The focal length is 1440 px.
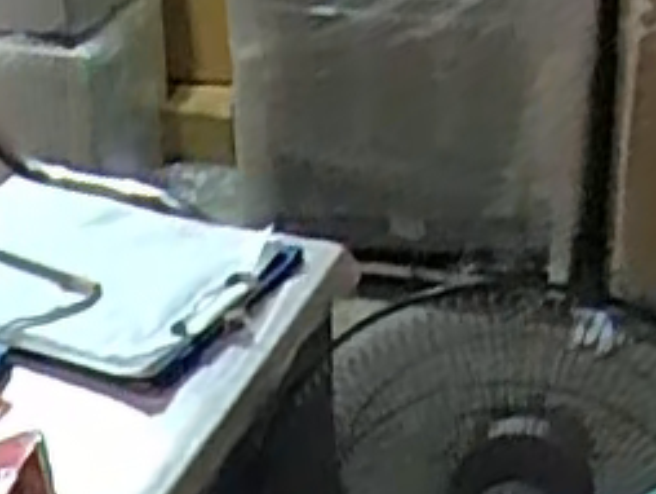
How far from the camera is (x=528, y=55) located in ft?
7.410

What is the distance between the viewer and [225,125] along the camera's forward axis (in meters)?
2.937

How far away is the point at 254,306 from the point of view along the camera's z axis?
45.02 inches

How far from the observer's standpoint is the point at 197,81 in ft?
9.497

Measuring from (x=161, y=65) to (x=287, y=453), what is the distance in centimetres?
175.3

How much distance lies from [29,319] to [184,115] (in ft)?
5.840

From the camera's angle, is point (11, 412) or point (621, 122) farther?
point (621, 122)

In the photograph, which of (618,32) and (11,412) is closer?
(11,412)

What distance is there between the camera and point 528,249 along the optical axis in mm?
2523

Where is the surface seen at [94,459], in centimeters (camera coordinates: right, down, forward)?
(-16.7, 15.2, 101.7)

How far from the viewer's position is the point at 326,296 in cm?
119.3

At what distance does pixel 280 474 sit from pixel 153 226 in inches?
10.21

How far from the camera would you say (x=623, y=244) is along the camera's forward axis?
2.215 metres

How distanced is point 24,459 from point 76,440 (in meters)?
0.108

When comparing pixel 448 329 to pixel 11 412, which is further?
pixel 448 329

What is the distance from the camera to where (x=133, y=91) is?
278.6 cm

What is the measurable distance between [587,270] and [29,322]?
1.296 metres

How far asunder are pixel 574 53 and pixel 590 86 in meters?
0.109

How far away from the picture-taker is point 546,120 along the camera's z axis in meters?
2.382

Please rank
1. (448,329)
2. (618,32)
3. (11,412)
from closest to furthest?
1. (11,412)
2. (448,329)
3. (618,32)

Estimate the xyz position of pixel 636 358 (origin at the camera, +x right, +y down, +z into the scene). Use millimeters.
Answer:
(458, 166, 2183)

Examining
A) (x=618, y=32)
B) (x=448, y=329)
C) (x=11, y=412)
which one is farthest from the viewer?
(x=618, y=32)

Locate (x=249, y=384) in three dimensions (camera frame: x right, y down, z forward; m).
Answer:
(-0.059, 0.103, 1.085)
